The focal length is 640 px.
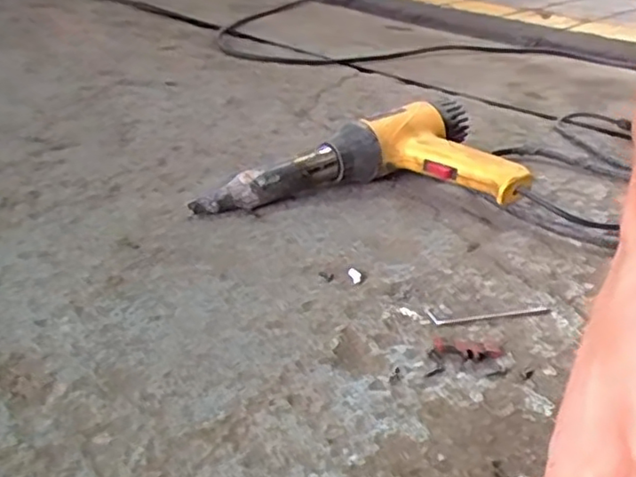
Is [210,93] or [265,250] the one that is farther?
[210,93]

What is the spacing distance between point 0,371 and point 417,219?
348mm

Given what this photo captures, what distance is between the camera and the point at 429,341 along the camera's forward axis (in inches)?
15.97

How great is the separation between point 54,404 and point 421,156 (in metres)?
0.389

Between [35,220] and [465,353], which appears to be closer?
[465,353]

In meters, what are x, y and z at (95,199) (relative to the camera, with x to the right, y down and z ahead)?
(-0.195, -0.034, 0.562)

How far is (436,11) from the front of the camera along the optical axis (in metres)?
1.505

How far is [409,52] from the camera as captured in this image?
1.178 meters

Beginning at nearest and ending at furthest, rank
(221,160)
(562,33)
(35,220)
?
(35,220) → (221,160) → (562,33)

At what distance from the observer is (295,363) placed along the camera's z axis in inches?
14.94

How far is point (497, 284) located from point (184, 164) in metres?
0.338

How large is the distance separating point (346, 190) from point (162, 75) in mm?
488

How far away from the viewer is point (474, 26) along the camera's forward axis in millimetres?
1432

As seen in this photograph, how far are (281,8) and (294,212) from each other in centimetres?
109.2

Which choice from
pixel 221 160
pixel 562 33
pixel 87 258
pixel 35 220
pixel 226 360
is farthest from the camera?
pixel 562 33

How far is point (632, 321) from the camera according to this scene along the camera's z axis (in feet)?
0.625

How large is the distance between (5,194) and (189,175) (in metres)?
0.163

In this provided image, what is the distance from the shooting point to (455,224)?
1.840 feet

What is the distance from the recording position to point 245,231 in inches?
20.71

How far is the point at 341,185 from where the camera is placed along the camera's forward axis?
610 mm

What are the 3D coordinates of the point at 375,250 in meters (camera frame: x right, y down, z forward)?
(0.045, 0.009, 0.509)

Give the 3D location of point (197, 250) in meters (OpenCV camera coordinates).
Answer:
(-0.092, 0.009, 0.490)

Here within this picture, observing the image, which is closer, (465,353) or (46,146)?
(465,353)
